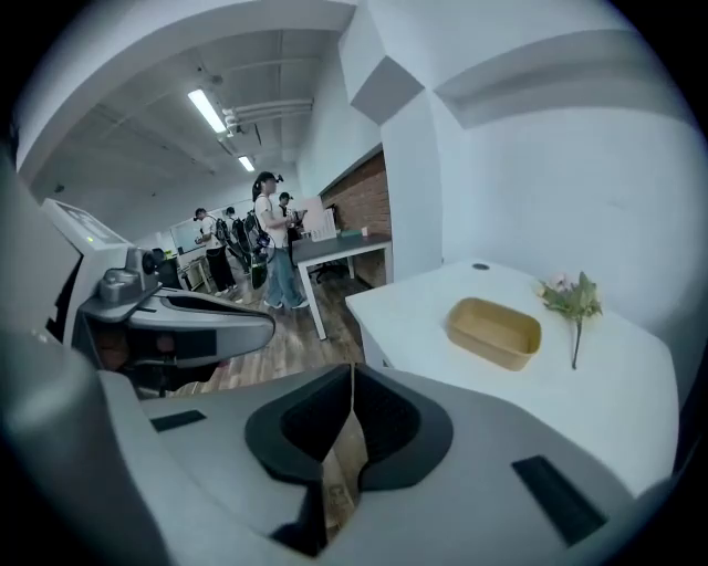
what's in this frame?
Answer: A fisheye gripper view of a workspace with a tan basin and a sprig of flowers on a white table, and several people standing by tables in the background.
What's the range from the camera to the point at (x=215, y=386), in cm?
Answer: 99 centimeters
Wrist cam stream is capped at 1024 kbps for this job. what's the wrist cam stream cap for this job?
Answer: 1024 kbps
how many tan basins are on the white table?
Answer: There is one tan basin on the white table.
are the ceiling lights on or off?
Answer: The ceiling lights are on.
